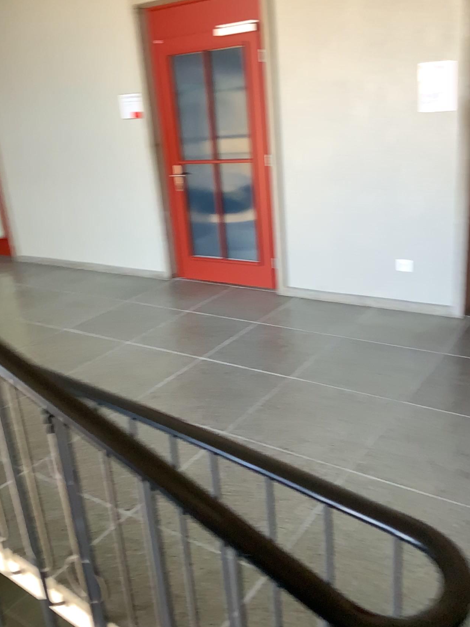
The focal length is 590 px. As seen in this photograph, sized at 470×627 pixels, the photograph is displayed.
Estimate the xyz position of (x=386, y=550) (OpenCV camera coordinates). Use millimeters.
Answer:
(541, 846, 2148)

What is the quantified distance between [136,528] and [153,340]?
202cm

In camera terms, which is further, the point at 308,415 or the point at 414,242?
the point at 414,242

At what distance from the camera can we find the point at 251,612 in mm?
1951

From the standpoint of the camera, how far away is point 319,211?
4614 millimetres

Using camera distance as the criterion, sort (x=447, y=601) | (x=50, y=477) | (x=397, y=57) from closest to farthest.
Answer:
(x=447, y=601) < (x=50, y=477) < (x=397, y=57)

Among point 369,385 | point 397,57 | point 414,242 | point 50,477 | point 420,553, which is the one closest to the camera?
point 420,553

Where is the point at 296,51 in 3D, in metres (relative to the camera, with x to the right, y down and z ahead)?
(0.45, -1.91, 4.28)

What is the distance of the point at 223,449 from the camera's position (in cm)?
208

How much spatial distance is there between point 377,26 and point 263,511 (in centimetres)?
321

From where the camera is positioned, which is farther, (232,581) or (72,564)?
(72,564)

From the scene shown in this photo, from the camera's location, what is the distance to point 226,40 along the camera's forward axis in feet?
15.2

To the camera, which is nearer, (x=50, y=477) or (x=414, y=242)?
(x=50, y=477)

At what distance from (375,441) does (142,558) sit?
1.24 meters

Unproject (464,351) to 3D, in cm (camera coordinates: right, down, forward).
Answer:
(141, 23, 365)

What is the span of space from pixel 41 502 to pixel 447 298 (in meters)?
3.02

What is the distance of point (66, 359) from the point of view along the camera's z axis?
4.07 meters

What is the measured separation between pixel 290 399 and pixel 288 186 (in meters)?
2.04

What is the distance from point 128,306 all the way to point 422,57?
2900 millimetres

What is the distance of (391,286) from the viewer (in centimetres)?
447

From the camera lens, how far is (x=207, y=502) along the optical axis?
0.82 metres

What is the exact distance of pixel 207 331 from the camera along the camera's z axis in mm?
4318

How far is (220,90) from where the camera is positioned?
491 centimetres
